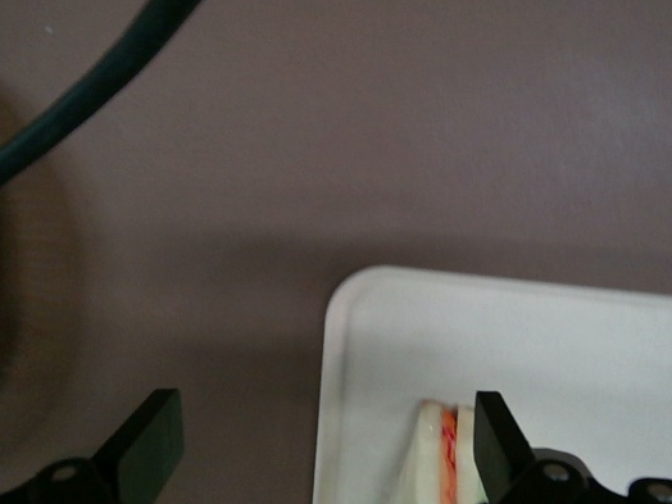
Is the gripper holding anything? The jaws are open with nothing held between them, though one is right beside the pale and red-orange item.
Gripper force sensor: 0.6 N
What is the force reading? The gripper force sensor reads 0.6 N.
am i right that pixel [217, 375] is further from camera than pixel [632, 322]
Reply YES or NO. YES
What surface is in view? A plain brownish surface
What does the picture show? A robot gripper's two dark jaws are over a brownish surface and a white tray that holds a pale item with a red-orange filling or stripe, with a dark cable at the upper left.
distance from camera to the cream tray at [572, 348] in cm? Round it. 26
